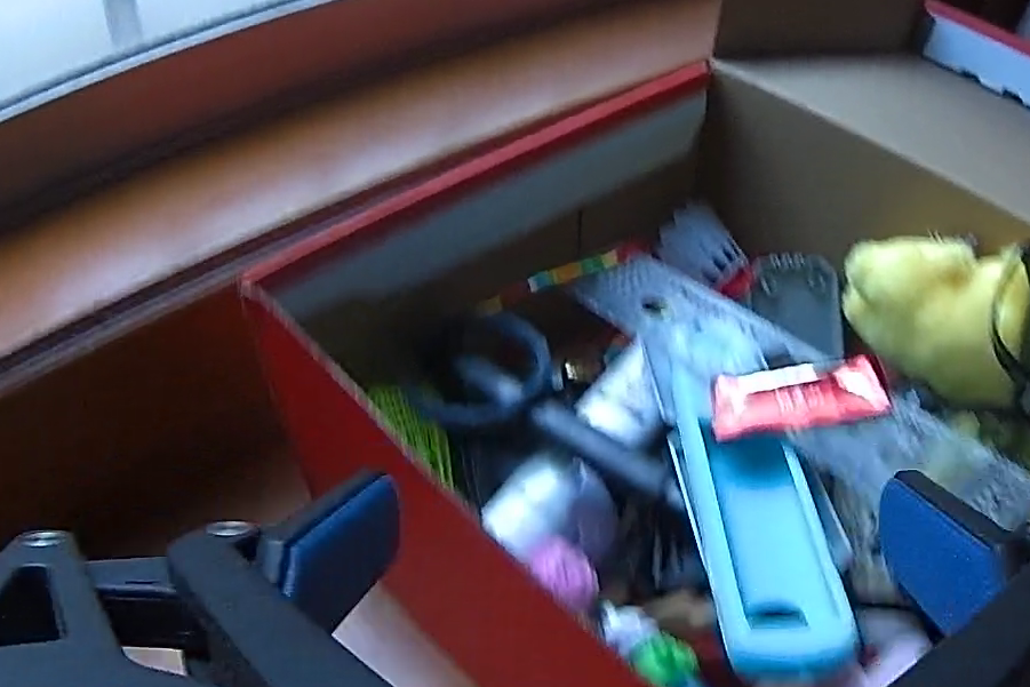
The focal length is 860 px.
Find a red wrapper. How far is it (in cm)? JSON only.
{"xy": [811, 394], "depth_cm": 25.7}
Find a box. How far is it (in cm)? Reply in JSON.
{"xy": [817, 126], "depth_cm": 37.7}
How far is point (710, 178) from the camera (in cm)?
42.2
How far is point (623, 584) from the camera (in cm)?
27.4
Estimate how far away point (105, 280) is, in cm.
29.1
